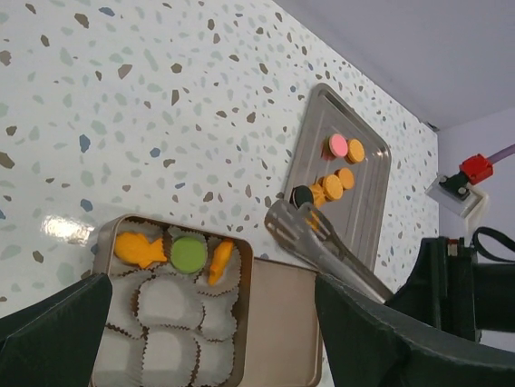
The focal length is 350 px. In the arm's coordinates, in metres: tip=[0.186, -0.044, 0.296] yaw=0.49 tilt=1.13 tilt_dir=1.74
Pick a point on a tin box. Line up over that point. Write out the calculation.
Tin box: at (104, 243)
Where the gripper would land: (71, 284)
Gap right in the image: about 0.025 m
Gap up in the image: about 0.043 m
Image right, in the arm's axes = (cos(yaw), sin(yaw)) = (cos(0.49), sin(0.49)) = (0.882, 0.471)
Image up, in the arm's axes = (-sin(yaw), cos(yaw)) = (-0.471, 0.882)
Move = gap right * image right + gap up * image up = 0.025 * (0.882, 0.471) + 0.043 * (-0.471, 0.882) = (0.002, 0.050) m
New position = tip + move = (0.186, -0.044) + (0.002, 0.050) = (0.188, 0.006) m
Length of the move = sqrt(0.002^2 + 0.050^2) = 0.050 m
Lined up before the move (within 0.02 m)? 0.050 >= 0.02, so no
